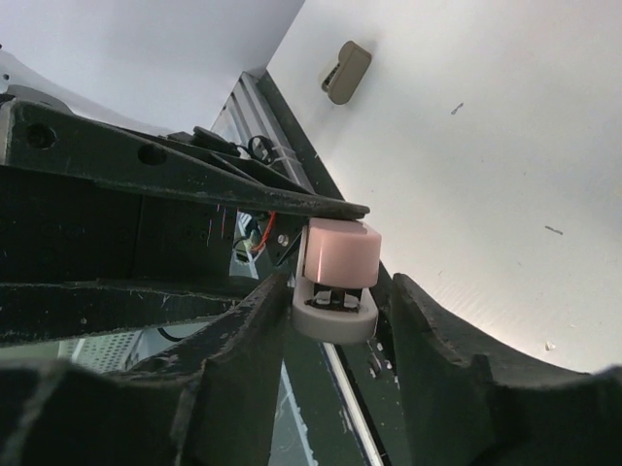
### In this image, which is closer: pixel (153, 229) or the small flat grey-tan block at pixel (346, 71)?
pixel (153, 229)

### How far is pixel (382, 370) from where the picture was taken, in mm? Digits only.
338

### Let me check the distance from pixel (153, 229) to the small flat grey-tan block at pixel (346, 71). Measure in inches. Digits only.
13.3

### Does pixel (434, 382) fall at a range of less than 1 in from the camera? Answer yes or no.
No

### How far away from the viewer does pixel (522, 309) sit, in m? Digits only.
0.260

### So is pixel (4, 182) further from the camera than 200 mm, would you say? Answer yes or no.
No

